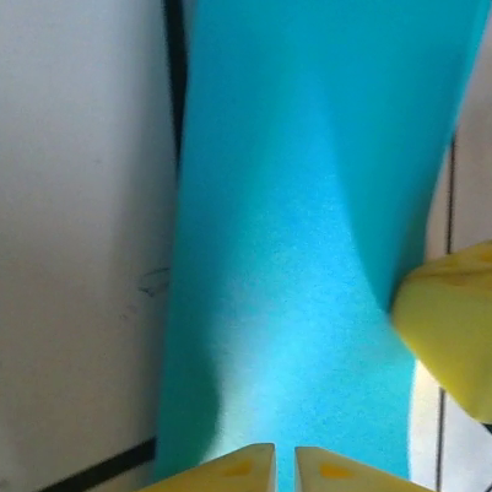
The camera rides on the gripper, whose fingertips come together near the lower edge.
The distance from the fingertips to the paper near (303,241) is 5 cm.
